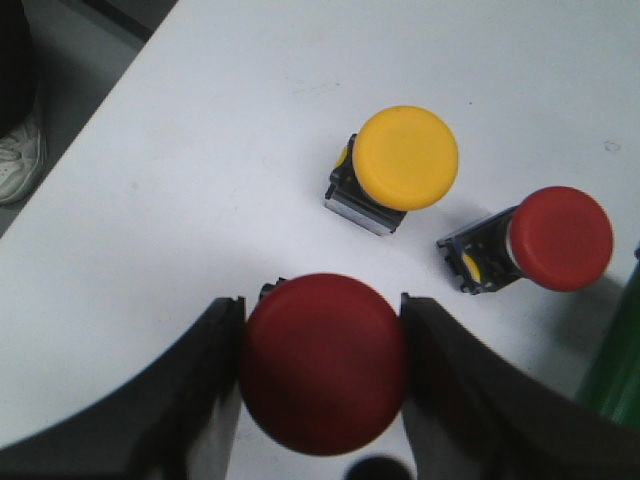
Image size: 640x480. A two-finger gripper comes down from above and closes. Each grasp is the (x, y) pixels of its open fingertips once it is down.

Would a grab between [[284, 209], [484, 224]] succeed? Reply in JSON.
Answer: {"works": false, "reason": "blocked"}

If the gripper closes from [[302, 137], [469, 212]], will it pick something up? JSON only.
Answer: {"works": true}

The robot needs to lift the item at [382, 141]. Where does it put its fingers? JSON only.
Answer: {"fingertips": [[336, 122], [436, 229]]}

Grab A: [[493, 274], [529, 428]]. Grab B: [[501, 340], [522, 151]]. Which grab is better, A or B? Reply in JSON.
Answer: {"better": "B", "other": "finger_hits_object"}

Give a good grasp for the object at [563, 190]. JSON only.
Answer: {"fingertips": [[505, 174], [537, 319]]}

